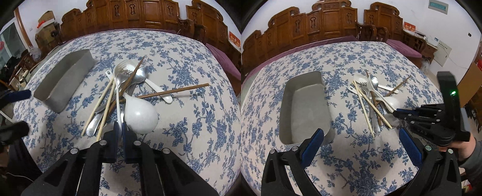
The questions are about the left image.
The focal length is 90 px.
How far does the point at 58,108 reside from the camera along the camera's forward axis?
185 mm

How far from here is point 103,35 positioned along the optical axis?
502 mm

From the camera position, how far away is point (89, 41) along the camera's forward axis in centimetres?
49.9

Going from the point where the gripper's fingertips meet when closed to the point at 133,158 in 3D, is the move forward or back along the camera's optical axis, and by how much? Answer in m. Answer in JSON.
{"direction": "back", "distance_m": 0.063}

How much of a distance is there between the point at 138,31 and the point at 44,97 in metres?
0.614

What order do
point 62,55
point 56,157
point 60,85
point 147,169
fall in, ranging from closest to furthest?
point 147,169 → point 56,157 → point 60,85 → point 62,55

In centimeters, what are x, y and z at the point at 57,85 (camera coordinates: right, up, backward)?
(-13.8, 3.5, -16.9)

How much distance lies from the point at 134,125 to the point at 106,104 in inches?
2.84

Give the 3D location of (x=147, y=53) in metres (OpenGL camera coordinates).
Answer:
(0.090, 0.161, -0.272)

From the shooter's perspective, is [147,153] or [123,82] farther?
[123,82]

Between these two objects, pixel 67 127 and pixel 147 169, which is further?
pixel 67 127

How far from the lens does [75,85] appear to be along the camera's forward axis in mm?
223

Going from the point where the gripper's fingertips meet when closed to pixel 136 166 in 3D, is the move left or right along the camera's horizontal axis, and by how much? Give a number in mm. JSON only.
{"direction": "right", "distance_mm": 24}

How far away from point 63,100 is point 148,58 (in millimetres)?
263

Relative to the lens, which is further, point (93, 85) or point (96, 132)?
point (93, 85)

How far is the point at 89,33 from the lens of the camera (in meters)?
1.169

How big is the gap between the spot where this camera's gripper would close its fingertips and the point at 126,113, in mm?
28

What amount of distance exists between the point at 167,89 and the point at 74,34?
188.3 cm

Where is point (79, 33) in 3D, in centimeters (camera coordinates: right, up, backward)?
(-72.6, 121.5, -120.9)

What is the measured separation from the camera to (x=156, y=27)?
2.633 feet

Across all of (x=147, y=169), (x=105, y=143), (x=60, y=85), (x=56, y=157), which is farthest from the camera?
(x=60, y=85)

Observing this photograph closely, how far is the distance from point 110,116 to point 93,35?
728 millimetres

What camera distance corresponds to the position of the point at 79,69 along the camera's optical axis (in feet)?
0.729

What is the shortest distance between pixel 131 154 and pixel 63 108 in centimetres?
19.6

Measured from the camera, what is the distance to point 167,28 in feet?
2.470

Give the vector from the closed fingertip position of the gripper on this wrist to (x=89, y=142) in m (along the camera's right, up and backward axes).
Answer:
(-0.053, -0.034, -0.017)

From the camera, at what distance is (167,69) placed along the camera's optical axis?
214mm
